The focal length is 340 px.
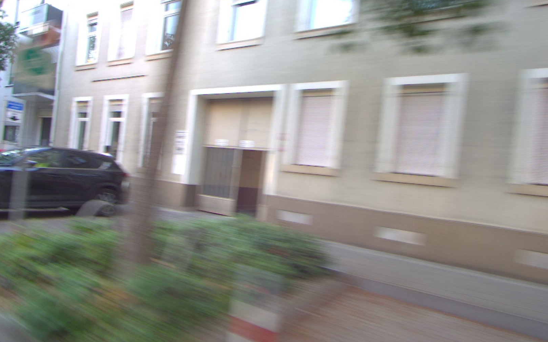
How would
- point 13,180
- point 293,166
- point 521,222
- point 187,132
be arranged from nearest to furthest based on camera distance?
point 521,222 → point 13,180 → point 293,166 → point 187,132

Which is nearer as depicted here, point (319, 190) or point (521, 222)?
point (521, 222)

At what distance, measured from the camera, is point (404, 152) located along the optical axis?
7668mm

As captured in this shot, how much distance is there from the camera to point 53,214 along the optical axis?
8544 mm

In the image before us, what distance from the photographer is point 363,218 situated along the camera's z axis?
25.4 ft

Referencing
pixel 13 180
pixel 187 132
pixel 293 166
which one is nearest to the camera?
pixel 13 180

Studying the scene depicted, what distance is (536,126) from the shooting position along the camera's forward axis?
6.51m

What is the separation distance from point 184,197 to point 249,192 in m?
3.68

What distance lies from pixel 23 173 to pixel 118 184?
2.16m

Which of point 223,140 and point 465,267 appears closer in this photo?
point 465,267

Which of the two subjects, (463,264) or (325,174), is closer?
(463,264)

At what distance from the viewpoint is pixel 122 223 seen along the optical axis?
317 inches

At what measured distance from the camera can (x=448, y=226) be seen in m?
6.89

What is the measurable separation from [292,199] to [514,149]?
4788 millimetres

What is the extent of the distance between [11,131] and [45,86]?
60.4ft

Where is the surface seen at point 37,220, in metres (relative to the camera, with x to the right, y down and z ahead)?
(-5.44, 1.09, 7.55)

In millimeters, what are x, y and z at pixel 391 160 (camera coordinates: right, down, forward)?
(2686, -217, 7741)

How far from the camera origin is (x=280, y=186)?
901 cm

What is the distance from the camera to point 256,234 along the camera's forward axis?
16.1 feet

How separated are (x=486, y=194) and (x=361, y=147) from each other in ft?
8.82

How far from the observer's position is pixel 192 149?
1096 cm

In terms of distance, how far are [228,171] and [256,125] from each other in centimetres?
168

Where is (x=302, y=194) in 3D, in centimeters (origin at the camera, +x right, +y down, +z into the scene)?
(72, 58, 866)
